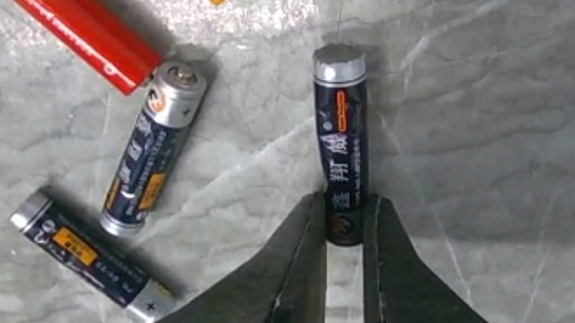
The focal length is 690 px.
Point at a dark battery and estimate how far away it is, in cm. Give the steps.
Location: (343, 138)
Endpoints: (339, 44), (343, 245)
Apparent size = √((343 - 339)² + (245 - 44)²) = 201 px
Real size ≈ 3.7 cm
Depth = focal length · real size / apparent size = 690 · 3.7 / 201 = 12.7 cm
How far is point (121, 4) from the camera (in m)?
0.133
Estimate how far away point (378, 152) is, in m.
0.144
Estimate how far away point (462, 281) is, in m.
0.158
